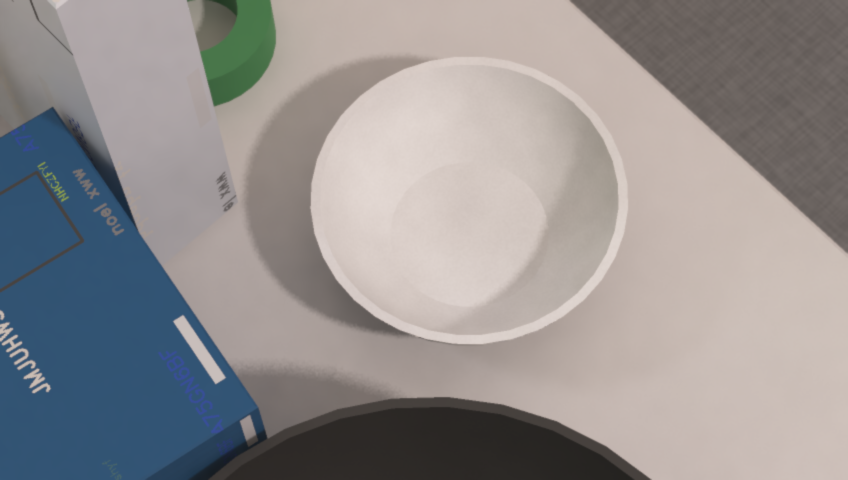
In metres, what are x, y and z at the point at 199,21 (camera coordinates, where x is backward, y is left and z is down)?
(-0.722, 0.079, -0.077)

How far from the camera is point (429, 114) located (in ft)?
2.249

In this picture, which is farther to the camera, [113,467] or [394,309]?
[394,309]

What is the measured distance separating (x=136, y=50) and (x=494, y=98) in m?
0.154

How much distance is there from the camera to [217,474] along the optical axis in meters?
0.578

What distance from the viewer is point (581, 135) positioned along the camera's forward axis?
26.45 inches

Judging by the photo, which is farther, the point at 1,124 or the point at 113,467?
the point at 1,124

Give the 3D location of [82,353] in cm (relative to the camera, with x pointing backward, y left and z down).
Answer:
(-57.9, 9.7, 3.2)

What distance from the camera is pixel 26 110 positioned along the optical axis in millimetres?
661

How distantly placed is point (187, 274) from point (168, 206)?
0.036 m

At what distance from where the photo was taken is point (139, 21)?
1.833 ft

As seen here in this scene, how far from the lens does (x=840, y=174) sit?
163.2cm

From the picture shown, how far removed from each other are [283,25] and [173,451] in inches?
8.07

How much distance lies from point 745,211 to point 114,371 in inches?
9.02

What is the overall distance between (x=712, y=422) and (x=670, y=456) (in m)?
0.018

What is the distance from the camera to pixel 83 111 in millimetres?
587

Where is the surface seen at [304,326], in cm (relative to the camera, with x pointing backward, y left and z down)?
(-67.4, 3.9, 2.9)

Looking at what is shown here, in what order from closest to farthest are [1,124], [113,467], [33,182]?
[113,467] < [33,182] < [1,124]

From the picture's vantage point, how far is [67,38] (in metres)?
0.538

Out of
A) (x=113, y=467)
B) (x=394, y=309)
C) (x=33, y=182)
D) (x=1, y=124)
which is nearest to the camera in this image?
(x=113, y=467)

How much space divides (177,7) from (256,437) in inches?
4.94

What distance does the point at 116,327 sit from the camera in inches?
22.92
